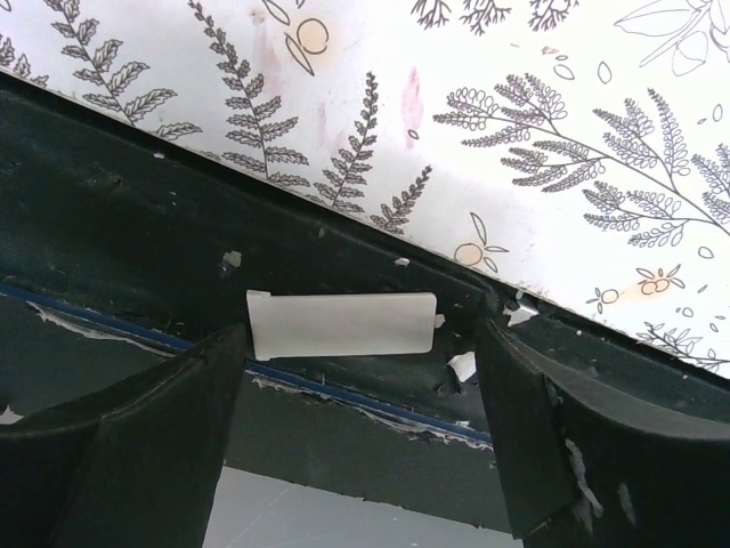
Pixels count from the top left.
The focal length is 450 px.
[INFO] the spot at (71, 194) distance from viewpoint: 12.4 centimeters.
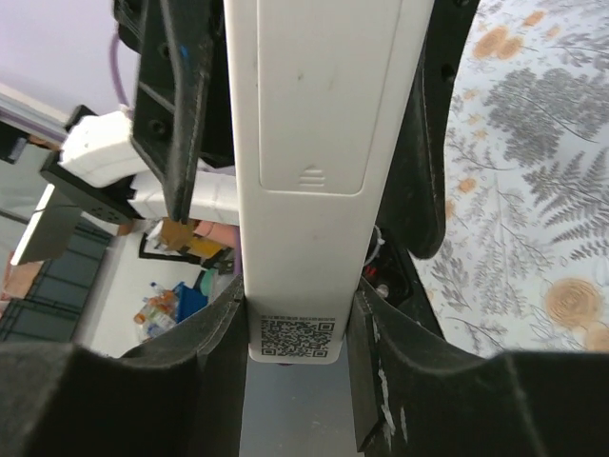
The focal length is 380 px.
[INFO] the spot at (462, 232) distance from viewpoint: 40.6 centimeters.
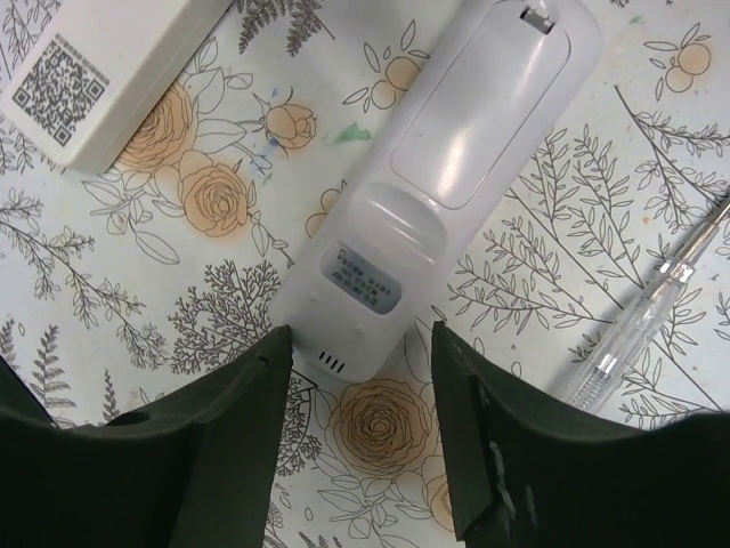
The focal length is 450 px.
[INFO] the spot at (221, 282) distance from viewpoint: 17.1 centimeters.
